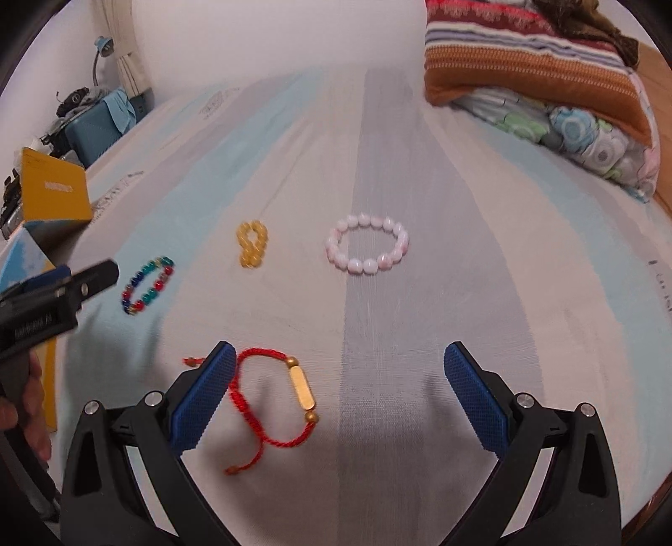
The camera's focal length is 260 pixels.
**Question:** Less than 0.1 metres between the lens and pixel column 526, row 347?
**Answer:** no

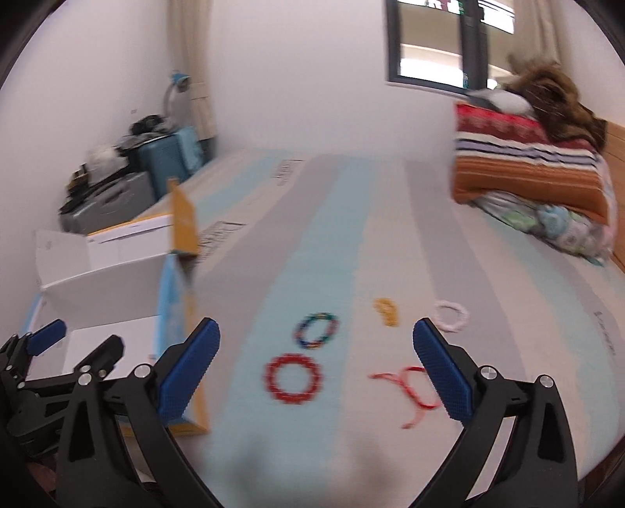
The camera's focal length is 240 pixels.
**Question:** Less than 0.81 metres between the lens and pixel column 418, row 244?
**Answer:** yes

